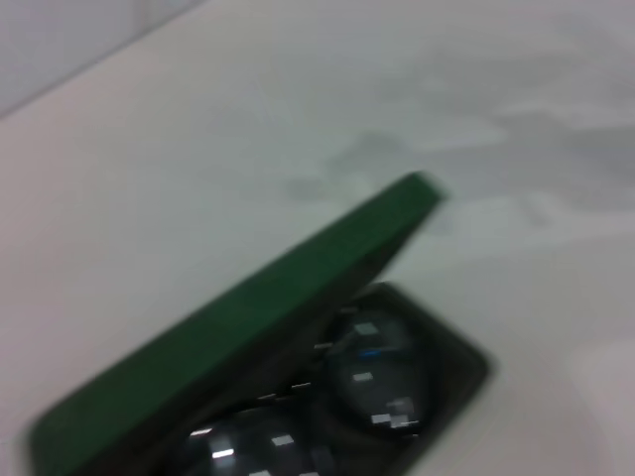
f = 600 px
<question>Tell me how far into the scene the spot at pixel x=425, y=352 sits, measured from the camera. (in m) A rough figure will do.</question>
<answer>0.25 metres.</answer>
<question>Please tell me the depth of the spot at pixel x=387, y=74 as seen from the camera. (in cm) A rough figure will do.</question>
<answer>45 centimetres.</answer>
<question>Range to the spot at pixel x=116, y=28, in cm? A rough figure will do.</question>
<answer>41 centimetres.</answer>
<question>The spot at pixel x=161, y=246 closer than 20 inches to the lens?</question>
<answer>Yes.</answer>
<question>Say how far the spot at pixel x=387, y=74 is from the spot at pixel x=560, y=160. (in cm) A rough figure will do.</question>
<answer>14 centimetres.</answer>
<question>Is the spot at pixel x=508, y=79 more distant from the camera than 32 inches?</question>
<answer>No.</answer>
